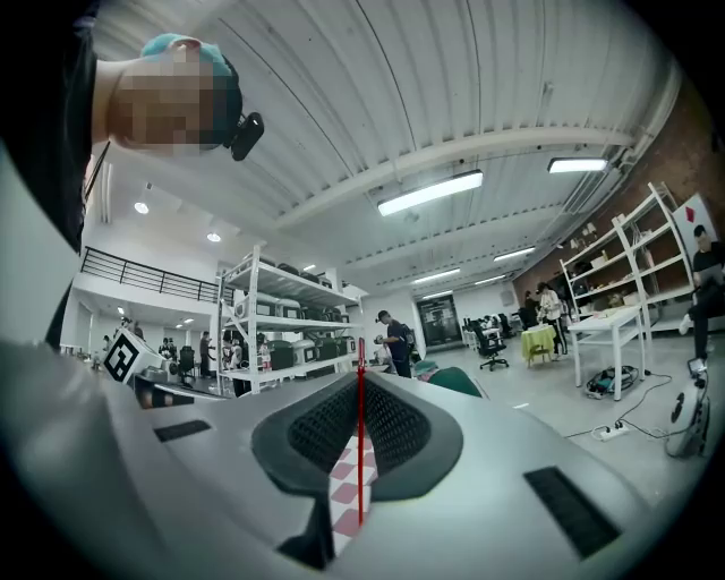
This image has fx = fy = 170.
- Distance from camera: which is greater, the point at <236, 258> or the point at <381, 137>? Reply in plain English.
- Seen from the camera, of the point at <236, 258> and the point at <381, 137> the further one is the point at <236, 258>.
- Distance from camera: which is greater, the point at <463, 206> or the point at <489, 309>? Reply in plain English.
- Seen from the camera, of the point at <463, 206> and the point at <489, 309> the further one is the point at <489, 309>.
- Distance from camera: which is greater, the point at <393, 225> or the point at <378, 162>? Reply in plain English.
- Seen from the camera, of the point at <393, 225> and the point at <378, 162> the further one is the point at <393, 225>.
